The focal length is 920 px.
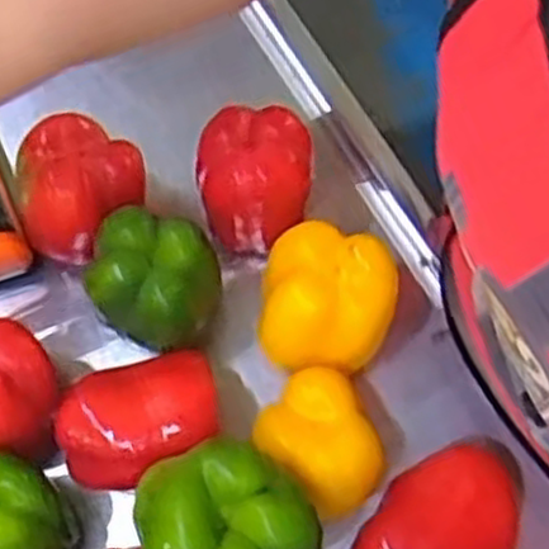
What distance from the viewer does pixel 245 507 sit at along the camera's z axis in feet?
1.495

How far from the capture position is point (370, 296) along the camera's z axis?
52.8 centimetres

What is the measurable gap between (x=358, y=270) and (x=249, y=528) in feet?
0.519

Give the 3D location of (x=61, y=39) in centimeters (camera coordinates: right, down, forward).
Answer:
(-10.1, -11.1, 42.9)

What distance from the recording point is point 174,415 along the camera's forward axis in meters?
0.519

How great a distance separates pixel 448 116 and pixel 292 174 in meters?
0.210

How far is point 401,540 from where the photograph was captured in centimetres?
48.9

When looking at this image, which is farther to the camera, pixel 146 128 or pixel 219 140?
pixel 146 128

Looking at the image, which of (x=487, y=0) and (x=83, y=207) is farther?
(x=83, y=207)

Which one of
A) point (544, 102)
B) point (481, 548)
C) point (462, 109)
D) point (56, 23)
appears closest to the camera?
point (544, 102)

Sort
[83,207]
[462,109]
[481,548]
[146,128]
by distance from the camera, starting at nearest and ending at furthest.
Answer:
[462,109] → [481,548] → [83,207] → [146,128]

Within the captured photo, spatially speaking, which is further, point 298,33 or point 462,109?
point 298,33

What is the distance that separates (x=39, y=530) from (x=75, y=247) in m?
0.184

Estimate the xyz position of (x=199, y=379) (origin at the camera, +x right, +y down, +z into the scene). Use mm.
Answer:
(-43, 60, 530)

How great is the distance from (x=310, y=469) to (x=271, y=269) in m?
0.122

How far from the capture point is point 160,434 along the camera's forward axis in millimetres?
518

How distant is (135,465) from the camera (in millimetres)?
516

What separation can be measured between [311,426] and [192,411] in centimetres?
6.8

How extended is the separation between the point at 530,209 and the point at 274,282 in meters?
0.259

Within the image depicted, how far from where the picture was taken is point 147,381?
0.525m

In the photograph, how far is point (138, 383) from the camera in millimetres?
524

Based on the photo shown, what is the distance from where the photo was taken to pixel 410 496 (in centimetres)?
51.0

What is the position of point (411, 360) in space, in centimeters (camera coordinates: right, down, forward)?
(10.0, 6.3, 68.3)
